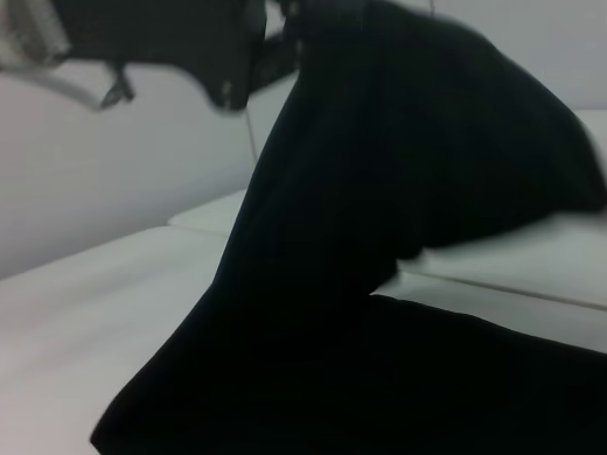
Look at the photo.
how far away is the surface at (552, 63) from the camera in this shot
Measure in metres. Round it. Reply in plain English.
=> Looking through the camera, the surface at (552, 63) is about 1.04m away.
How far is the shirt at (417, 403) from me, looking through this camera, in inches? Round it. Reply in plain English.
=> The shirt at (417, 403) lies at roughly 15in from the camera.
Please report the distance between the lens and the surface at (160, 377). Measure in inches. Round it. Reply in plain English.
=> In this image, the depth of the surface at (160, 377) is roughly 17in.
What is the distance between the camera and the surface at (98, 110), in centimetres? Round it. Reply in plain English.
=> The camera is separated from the surface at (98, 110) by 86cm.
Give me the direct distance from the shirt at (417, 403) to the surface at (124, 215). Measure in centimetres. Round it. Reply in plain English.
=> Measured point to point, the shirt at (417, 403) and the surface at (124, 215) are 60cm apart.
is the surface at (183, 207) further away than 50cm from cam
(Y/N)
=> Y.
